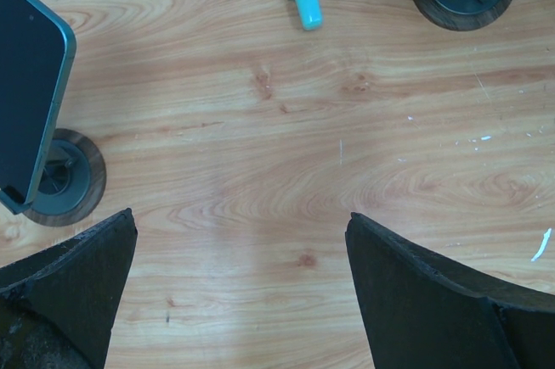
the round-based stand at 73,183 lateral displacement:
Left by 0.157 meters
the round-based stand at 73,183 distance along gripper axis:
0.127 meters
sideways offset of the phone at 23,36 from fingertips:
Left by 0.124 meters
end effector to the phone at 23,36 axial:
0.111 meters
